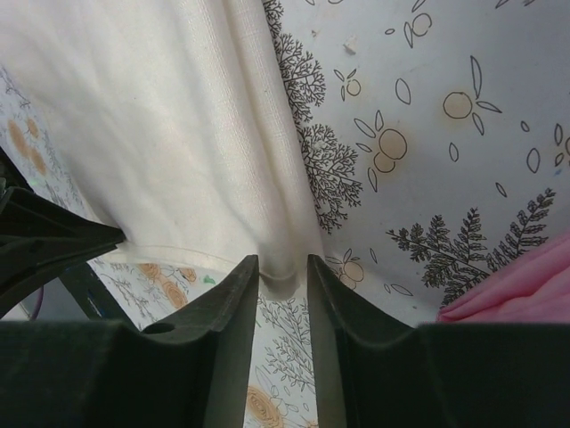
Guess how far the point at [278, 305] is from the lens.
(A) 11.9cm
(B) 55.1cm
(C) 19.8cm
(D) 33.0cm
C
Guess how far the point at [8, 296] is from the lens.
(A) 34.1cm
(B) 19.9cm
B
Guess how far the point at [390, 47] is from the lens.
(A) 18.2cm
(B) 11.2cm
B
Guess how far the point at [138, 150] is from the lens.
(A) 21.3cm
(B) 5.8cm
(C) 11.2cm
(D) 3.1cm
A
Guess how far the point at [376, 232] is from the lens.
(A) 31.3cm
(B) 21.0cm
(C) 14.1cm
C
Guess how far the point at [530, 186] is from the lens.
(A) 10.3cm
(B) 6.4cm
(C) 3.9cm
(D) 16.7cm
A
